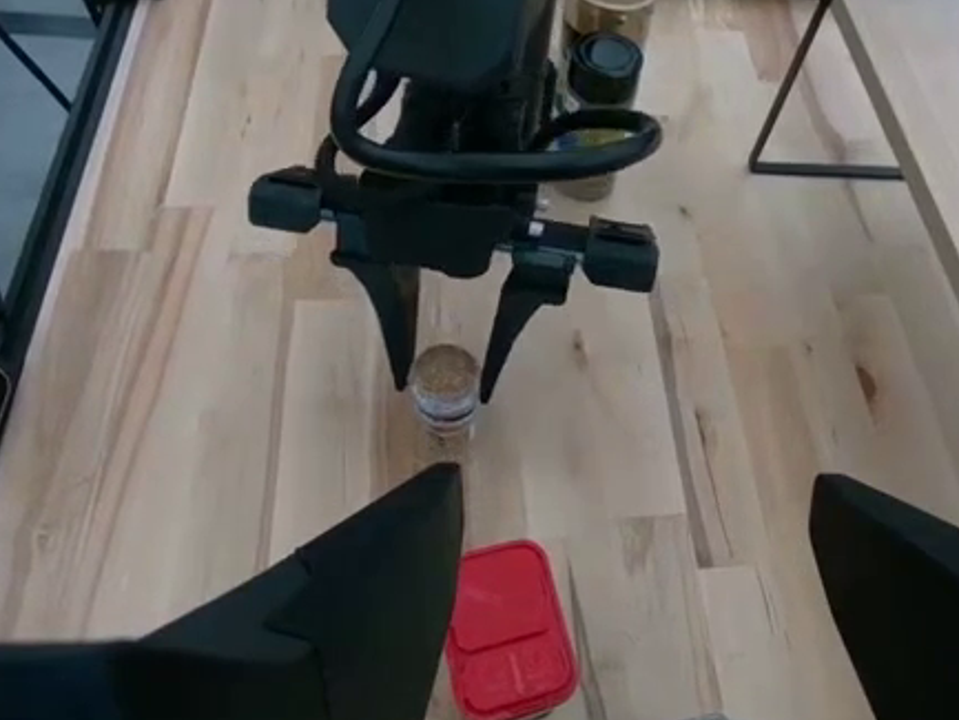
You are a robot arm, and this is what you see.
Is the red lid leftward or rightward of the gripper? Left.
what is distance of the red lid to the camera 0.277 m.
